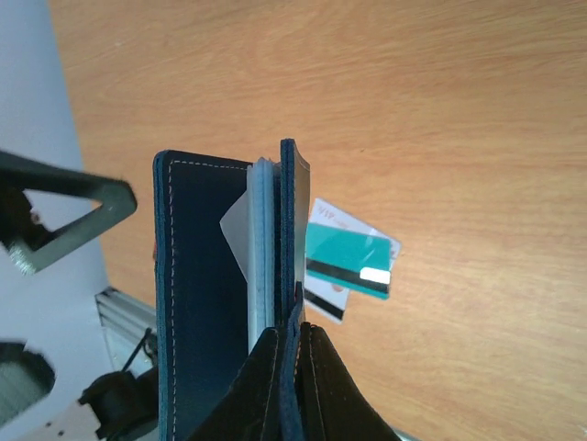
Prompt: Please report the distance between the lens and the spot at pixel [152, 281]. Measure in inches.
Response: I'd say 22.4 inches.

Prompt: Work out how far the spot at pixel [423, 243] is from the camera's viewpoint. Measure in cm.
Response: Estimated at 26.7 centimeters.

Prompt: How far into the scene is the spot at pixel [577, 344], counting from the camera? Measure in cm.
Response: Its depth is about 22.0 centimeters.

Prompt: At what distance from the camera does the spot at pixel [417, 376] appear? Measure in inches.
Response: About 11.8 inches.

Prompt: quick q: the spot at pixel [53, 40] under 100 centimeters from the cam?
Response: yes

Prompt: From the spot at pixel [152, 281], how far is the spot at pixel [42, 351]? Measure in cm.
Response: Just about 32.0 centimeters.

